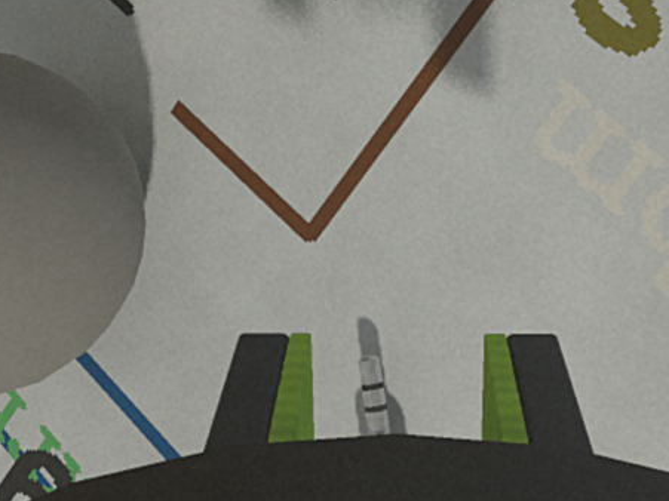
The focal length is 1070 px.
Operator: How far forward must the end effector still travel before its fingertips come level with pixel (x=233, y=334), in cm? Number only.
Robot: 6.4
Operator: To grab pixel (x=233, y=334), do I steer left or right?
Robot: left
